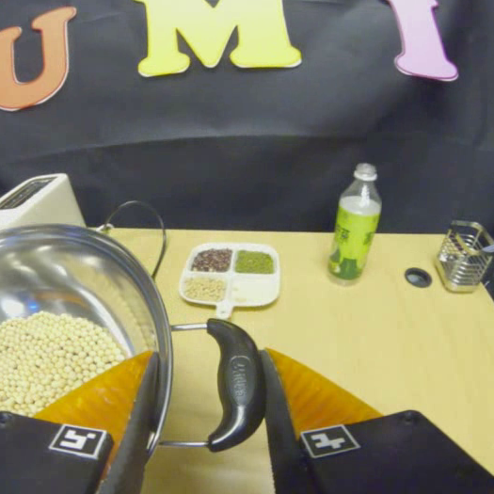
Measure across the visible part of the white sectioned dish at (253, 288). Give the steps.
True size: about 16.4 cm
Opposite edges: (179, 280), (279, 280)
Size in pixels = 279 - 179 = 100 px
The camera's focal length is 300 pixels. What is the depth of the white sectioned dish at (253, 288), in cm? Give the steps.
Depth = focal length * true size / size in pixels = 300 * 16.4 / 100 = 49.2 cm
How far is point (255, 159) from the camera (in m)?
0.654
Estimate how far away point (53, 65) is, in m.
0.536
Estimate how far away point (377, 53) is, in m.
0.456
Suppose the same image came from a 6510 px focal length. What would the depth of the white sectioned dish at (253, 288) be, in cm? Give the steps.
Depth = focal length * true size / size in pixels = 6510 * 16.4 / 100 = 1067.6 cm
